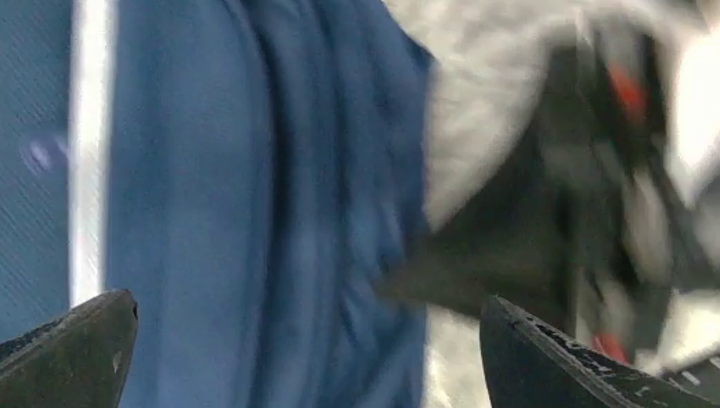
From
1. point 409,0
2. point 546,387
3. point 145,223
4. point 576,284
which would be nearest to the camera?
point 546,387

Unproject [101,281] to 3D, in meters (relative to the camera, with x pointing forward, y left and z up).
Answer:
(0.204, 0.091, -0.027)

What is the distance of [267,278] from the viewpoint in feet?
0.725

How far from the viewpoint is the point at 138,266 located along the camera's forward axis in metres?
0.206

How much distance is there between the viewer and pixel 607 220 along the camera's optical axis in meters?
0.164

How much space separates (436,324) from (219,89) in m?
0.166

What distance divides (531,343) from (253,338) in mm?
133

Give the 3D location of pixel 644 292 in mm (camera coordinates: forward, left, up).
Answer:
(174, -82, -26)

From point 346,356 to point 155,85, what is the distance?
0.136 meters

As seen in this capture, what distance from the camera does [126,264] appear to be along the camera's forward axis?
0.672 ft

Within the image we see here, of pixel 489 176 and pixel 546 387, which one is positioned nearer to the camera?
pixel 546 387

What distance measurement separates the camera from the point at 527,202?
0.177 metres

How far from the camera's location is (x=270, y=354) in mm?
229

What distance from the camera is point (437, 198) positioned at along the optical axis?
29.3 centimetres

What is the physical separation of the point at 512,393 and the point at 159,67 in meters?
0.152

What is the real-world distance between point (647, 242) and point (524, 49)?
0.152 metres

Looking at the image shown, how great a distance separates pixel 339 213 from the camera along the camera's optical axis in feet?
0.760

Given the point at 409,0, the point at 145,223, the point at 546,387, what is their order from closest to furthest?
1. the point at 546,387
2. the point at 145,223
3. the point at 409,0

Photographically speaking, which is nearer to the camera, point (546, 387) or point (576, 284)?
point (546, 387)

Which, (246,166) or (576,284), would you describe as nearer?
(576,284)

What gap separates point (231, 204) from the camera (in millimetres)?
212

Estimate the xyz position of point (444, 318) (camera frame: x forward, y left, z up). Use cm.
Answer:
(30.6, -4.3, -5.9)
